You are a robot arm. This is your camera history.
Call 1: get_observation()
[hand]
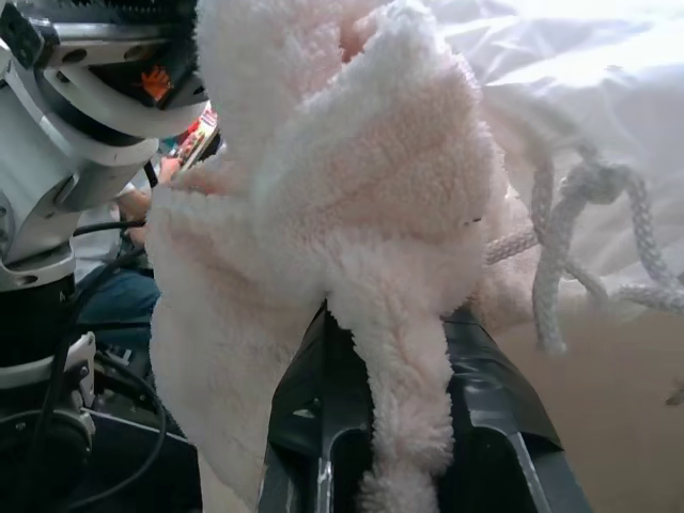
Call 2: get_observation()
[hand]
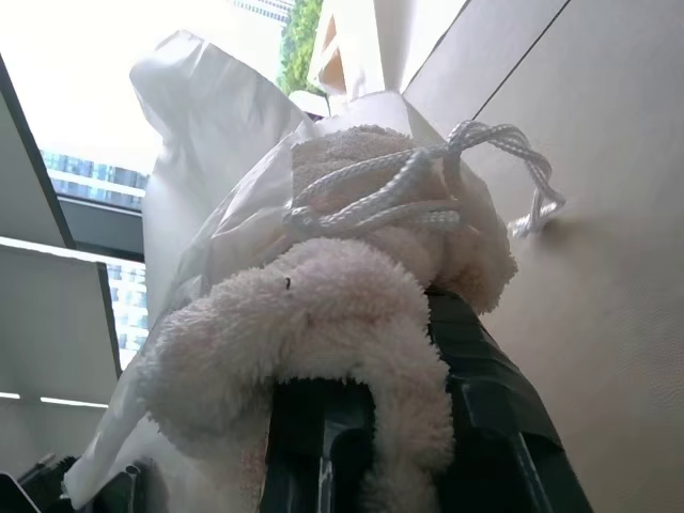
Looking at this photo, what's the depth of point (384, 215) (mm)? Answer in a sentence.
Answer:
Relative to the camera, point (384, 215) sits at a depth of 69 millimeters.
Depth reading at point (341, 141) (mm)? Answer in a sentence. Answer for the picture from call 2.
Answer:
The distance between the lens and point (341, 141) is 86 millimeters.
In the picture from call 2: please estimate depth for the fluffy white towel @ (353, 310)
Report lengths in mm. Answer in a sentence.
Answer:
The fluffy white towel @ (353, 310) appears at a camera distance of 56 millimeters.
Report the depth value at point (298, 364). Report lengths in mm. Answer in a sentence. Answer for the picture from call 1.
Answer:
The distance from the camera to point (298, 364) comes out to 61 millimeters.
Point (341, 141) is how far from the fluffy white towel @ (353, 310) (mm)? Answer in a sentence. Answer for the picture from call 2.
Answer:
The distance from the fluffy white towel @ (353, 310) to point (341, 141) is 43 millimeters.
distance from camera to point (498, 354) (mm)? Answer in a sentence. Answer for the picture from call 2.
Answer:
The range from the camera to point (498, 354) is 61 millimeters.
